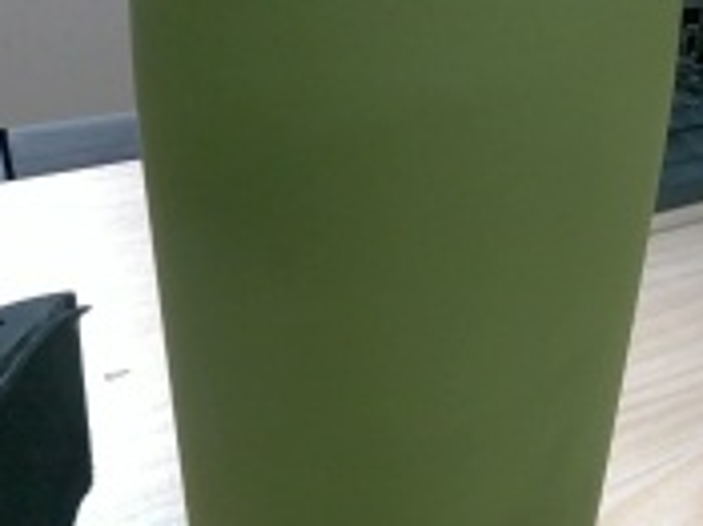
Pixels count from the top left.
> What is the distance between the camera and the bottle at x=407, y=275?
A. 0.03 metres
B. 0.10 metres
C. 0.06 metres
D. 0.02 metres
B.
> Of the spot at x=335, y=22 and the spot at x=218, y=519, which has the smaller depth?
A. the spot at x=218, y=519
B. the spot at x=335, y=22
B.
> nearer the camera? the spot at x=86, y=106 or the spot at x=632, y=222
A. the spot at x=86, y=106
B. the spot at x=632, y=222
B.
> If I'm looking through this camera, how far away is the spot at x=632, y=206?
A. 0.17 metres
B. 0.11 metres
B.
